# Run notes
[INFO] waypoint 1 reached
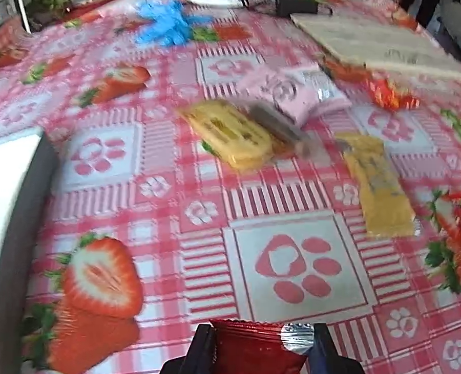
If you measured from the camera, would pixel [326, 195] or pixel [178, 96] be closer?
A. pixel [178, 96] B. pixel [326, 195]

B

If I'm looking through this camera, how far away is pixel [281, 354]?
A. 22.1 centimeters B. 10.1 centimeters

B

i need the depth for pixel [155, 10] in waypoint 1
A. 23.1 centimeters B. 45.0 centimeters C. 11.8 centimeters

B

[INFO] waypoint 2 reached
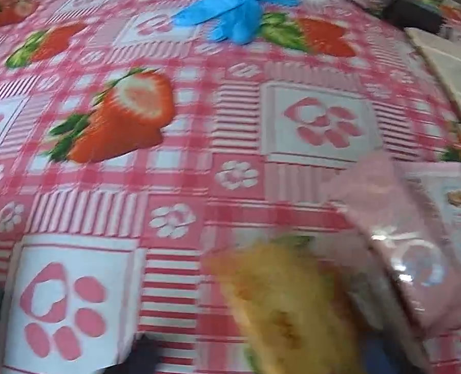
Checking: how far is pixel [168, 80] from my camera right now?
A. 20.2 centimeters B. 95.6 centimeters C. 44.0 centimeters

A

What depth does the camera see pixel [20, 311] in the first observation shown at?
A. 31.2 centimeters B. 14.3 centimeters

B

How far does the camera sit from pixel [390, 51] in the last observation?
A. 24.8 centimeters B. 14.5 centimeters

A

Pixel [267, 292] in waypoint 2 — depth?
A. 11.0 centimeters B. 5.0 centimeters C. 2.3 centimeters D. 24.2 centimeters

A

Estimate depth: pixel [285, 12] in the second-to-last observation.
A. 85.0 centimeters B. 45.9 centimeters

B

